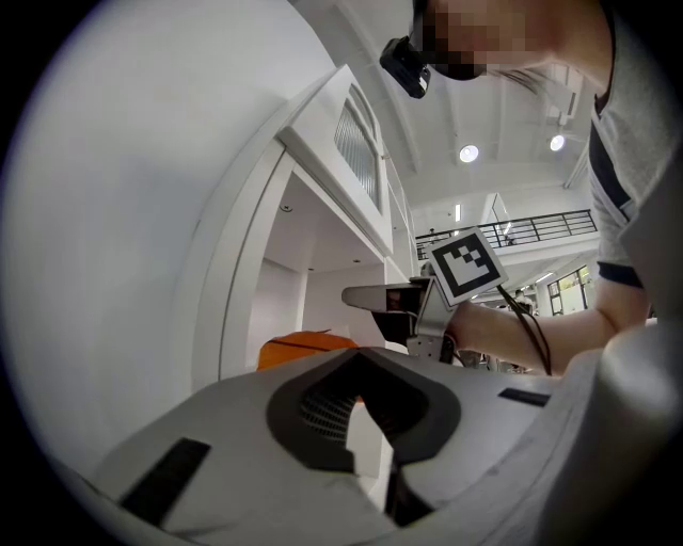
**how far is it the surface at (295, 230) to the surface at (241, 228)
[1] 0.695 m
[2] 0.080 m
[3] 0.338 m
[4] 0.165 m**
4

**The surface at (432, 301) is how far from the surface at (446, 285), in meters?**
0.021 m

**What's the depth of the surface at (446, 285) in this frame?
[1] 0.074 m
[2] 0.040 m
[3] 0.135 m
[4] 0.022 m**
3

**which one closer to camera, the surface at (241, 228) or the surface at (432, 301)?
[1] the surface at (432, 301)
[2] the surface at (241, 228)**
2

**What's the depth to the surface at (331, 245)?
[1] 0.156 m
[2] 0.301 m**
2

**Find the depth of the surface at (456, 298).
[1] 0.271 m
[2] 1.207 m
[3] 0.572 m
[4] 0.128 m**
4

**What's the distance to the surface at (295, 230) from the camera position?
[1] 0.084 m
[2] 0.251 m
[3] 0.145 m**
2

